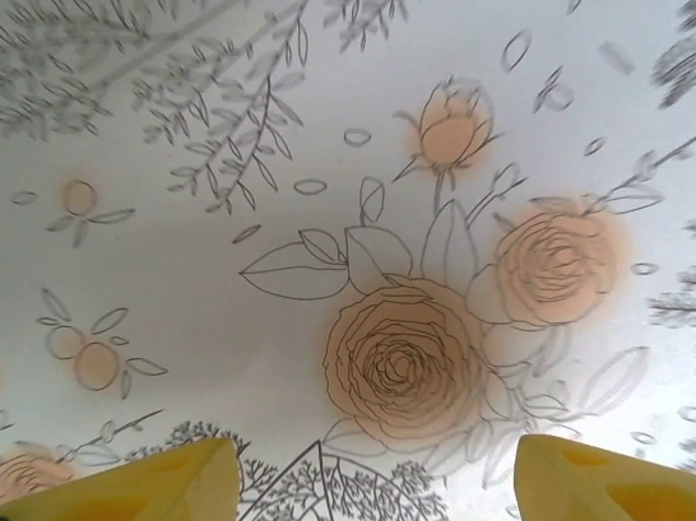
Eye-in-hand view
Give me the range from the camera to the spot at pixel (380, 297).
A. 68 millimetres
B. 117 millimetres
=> B
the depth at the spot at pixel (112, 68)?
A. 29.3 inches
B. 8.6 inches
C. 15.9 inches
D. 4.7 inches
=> D
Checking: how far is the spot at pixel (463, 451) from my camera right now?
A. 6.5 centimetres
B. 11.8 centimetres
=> B
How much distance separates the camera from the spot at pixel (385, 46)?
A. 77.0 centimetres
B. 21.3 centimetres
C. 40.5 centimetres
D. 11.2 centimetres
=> D
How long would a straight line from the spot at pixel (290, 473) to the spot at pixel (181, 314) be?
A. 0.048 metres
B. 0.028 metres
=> A
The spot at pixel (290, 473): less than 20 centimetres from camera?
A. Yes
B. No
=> A
